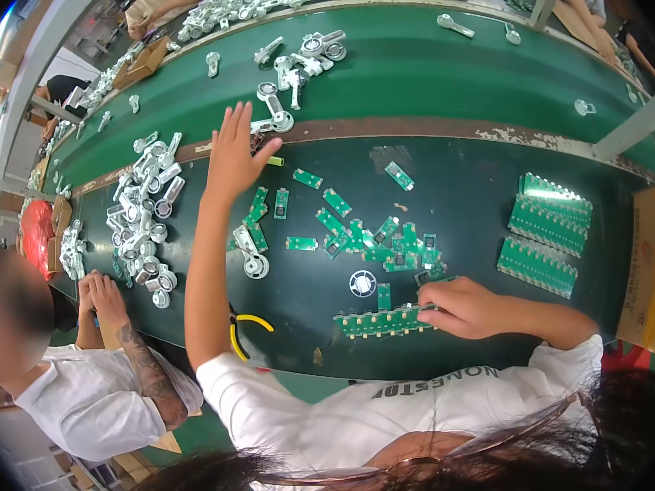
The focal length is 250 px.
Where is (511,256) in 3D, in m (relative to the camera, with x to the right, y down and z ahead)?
(0.284, 0.018, 0.315)

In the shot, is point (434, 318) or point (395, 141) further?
point (395, 141)

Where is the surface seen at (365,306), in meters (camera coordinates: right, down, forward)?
(0.058, 0.092, 0.372)

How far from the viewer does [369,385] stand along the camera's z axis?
354mm

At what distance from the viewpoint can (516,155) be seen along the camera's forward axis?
32.4 cm

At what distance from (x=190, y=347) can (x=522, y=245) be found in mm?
521

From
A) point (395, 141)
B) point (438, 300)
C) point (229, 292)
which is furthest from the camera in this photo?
point (229, 292)

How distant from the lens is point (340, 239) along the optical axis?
0.381 metres

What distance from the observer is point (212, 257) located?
12.14 inches

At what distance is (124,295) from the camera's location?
48.2 cm

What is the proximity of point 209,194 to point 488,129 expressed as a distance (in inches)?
18.23

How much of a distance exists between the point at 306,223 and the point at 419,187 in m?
0.186

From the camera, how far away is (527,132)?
0.317m

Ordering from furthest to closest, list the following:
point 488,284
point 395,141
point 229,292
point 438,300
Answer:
1. point 229,292
2. point 395,141
3. point 488,284
4. point 438,300

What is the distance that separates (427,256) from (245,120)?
340 mm

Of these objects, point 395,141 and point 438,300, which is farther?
point 395,141

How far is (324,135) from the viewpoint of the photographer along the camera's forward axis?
402mm

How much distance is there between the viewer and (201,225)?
0.312 meters

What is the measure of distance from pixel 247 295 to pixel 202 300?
122 mm

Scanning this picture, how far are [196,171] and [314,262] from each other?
31.7 centimetres

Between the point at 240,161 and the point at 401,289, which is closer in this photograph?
the point at 240,161

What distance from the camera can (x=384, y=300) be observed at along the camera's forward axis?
1.195ft

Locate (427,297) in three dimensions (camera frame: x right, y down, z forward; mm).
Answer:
(107, 56, 252)
